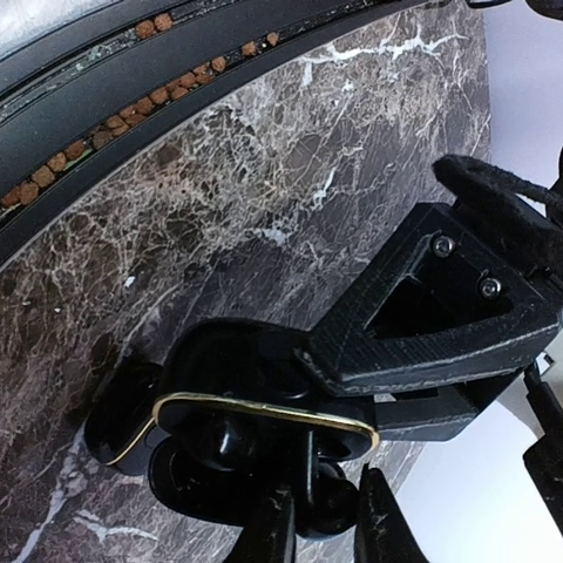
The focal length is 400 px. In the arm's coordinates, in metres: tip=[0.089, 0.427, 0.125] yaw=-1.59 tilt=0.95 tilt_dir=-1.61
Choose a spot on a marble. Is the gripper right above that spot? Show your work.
Marble: pixel (257, 208)
Spot straight below the gripper: (108, 337)
Error right in the picture ≈ 0.093 m
Error up in the picture ≈ 0.032 m
Picture right, in the arm's axes = (cos(yaw), sin(yaw)) = (cos(-1.59), sin(-1.59)) = (-0.019, -1.000)
Picture up, in the arm's axes = (-sin(yaw), cos(yaw)) = (1.000, -0.019)
Move = error right × picture right + error up × picture up = 0.093 × (-0.019, -1.000) + 0.032 × (1.000, -0.019) = (0.030, -0.094) m
New position = tip + move = (0.089, 0.427) + (0.030, -0.094) = (0.119, 0.333) m
Length of the move = √(0.030² + (-0.094)²) = 0.099 m
Lined up (within 0.02 m)? 0.099 ≥ 0.02, so no
